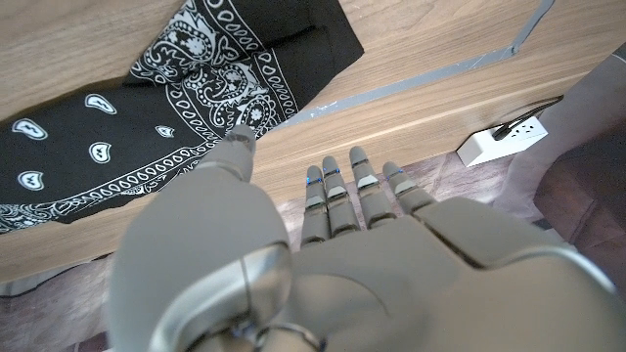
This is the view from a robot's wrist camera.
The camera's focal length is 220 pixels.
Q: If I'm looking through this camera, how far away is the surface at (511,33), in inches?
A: About 10.5 in.
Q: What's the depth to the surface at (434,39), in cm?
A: About 24.5 cm.
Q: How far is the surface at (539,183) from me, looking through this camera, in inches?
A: About 19.0 in.
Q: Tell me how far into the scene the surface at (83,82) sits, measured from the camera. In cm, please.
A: About 19.3 cm.
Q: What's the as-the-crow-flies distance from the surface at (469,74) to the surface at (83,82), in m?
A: About 0.447 m.
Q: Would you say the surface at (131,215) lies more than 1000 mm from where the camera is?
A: Nope.
